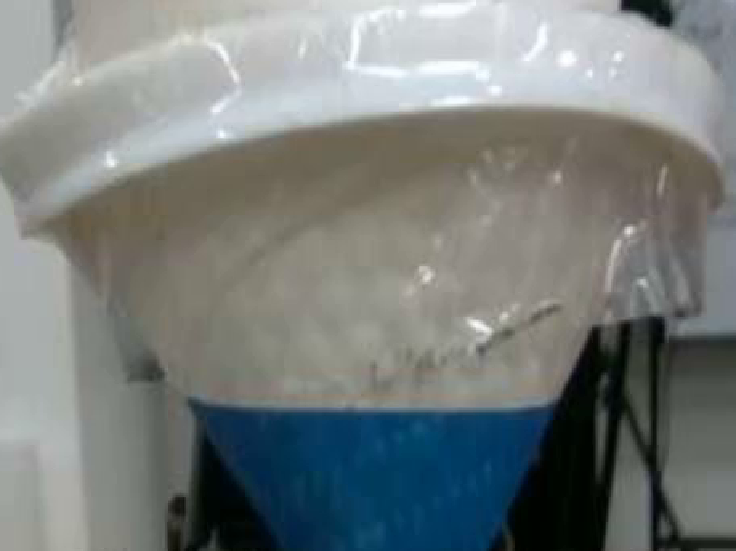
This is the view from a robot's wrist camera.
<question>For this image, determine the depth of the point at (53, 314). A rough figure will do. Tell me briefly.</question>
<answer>From the viewpoint of this photo, the point at (53, 314) is 64 centimeters away.</answer>
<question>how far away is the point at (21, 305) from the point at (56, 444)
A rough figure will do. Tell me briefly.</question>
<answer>A string stretched from the point at (56, 444) to the point at (21, 305) would measure 10 centimeters.</answer>
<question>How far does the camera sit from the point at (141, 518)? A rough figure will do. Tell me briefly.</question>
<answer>Seen from the camera, the point at (141, 518) lies at a depth of 77 centimeters.</answer>
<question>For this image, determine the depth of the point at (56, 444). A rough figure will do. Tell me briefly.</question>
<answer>The range from the camera to the point at (56, 444) is 64 centimeters.</answer>
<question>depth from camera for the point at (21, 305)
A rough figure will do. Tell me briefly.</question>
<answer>The range from the camera to the point at (21, 305) is 64 centimeters.</answer>
